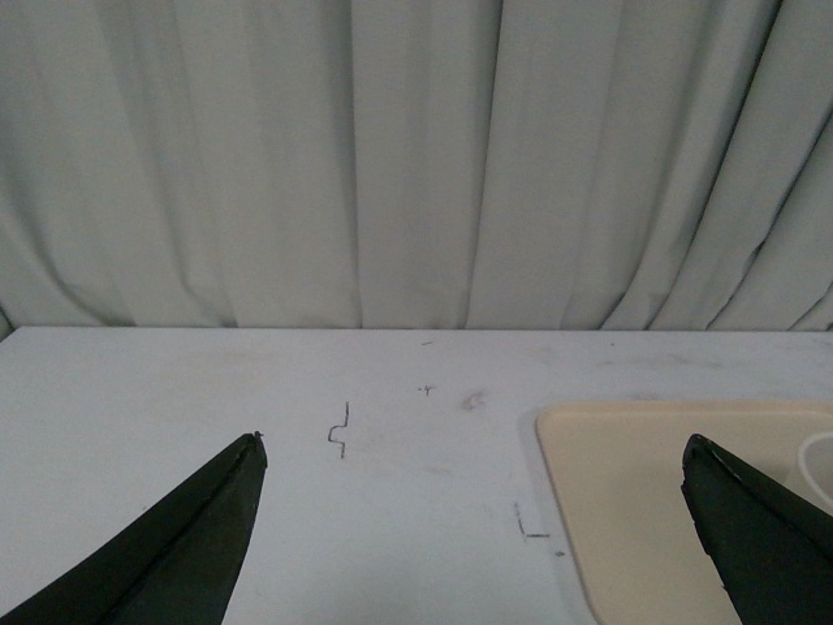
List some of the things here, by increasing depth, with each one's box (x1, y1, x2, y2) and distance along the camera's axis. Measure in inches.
- white cup: [784, 432, 833, 514], 13.3 in
- gray curtain: [0, 0, 833, 329], 19.0 in

